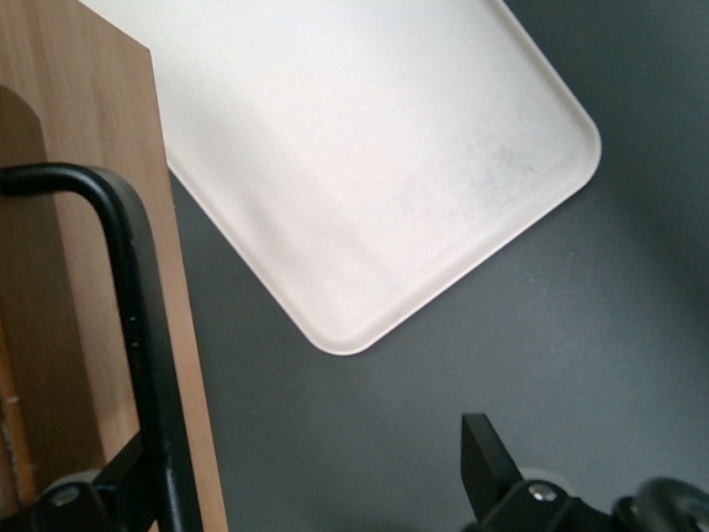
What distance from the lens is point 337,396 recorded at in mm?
405

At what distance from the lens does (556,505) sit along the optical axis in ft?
0.301

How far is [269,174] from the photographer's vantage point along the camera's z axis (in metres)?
0.378

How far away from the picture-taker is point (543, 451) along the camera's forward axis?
0.400 meters

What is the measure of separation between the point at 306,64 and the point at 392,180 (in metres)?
0.111

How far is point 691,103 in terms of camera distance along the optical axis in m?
0.352

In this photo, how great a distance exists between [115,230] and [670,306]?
0.404 m

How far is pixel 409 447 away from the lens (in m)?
0.407

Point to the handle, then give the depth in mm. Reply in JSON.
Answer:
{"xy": [149, 333], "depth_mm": 116}

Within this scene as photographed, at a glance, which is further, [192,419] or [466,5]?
[466,5]

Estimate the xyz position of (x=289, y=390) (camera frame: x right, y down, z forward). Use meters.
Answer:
(-0.056, 0.107, 0.407)

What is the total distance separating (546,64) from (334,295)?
0.779 ft

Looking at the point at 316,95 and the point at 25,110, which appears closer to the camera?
the point at 25,110

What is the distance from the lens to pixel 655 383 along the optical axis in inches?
15.18

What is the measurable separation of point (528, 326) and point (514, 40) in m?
0.220

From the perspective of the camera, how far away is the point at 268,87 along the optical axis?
1.205 ft

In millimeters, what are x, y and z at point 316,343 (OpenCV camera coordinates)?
(-32, 65, 396)

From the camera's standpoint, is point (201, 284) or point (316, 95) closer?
point (316, 95)
